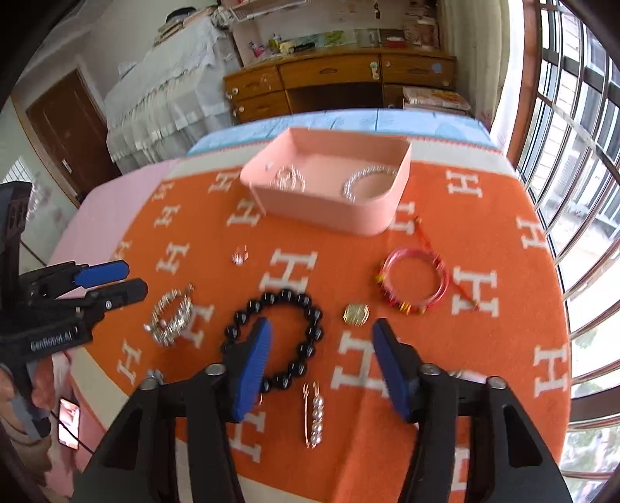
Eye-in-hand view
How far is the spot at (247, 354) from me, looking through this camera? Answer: I'd say 8.7 centimeters.
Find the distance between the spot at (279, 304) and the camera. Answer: Around 20.6 centimeters.
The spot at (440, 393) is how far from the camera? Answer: 6.0 centimeters.
